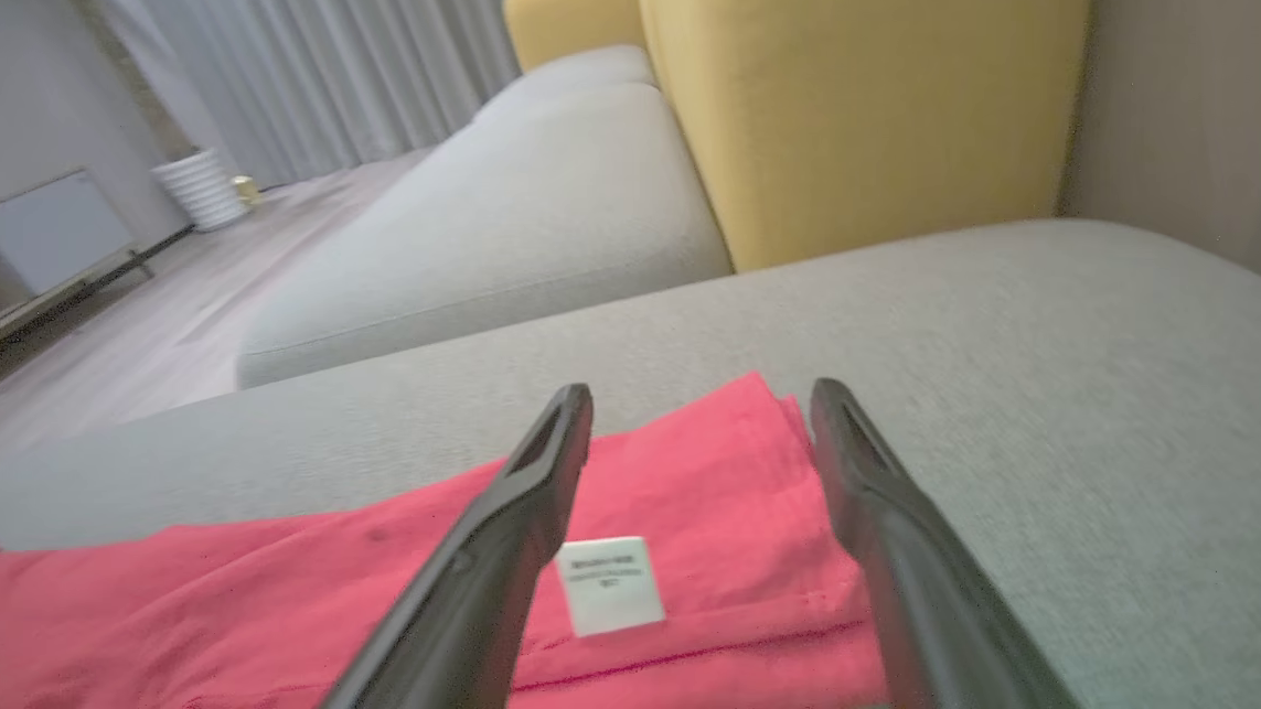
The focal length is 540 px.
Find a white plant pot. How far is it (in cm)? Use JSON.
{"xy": [195, 181], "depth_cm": 270.8}
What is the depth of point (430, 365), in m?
0.370
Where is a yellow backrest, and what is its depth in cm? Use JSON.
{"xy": [863, 38], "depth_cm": 40.1}
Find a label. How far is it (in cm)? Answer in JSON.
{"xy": [602, 567], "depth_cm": 15.0}
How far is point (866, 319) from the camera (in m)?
0.306
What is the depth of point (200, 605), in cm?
18.9
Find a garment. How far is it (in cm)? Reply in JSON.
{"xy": [201, 616], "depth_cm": 18.7}
